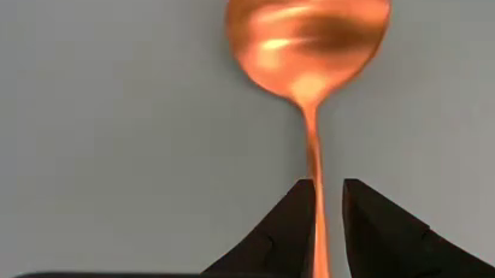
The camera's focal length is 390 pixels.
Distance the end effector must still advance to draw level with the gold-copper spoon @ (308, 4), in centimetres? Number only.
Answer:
3.2
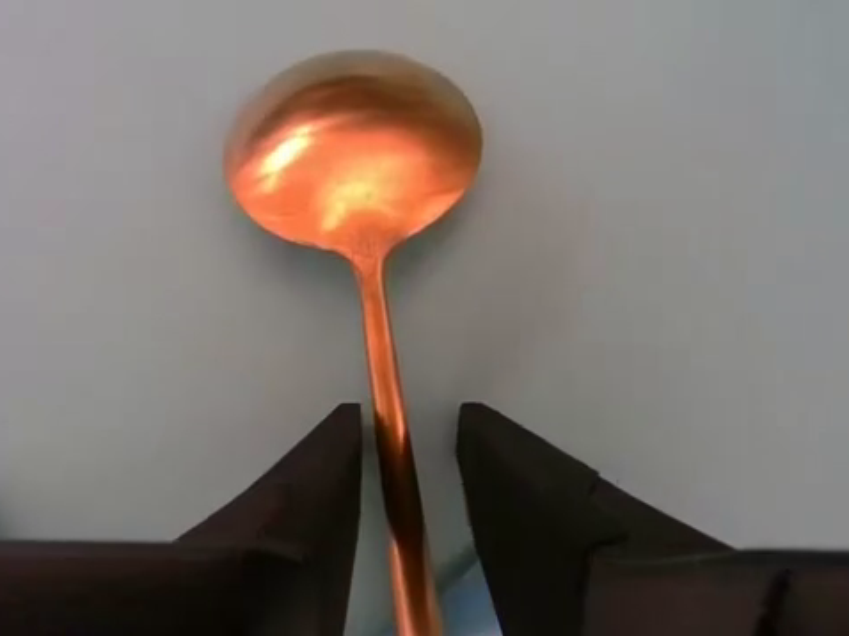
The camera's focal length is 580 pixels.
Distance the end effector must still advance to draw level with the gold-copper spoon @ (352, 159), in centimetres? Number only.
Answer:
1.0
